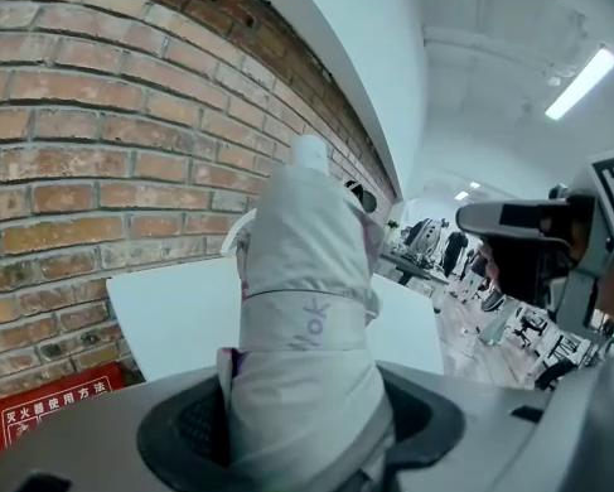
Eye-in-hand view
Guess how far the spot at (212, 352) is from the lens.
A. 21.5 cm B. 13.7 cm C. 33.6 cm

A

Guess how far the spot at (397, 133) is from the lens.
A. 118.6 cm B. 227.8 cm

A

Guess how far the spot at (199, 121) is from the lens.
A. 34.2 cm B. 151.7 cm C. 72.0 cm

A

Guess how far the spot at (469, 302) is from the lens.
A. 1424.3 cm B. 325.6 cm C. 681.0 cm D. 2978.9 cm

B

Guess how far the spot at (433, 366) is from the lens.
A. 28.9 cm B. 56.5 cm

A

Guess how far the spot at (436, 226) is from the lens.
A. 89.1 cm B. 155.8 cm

B

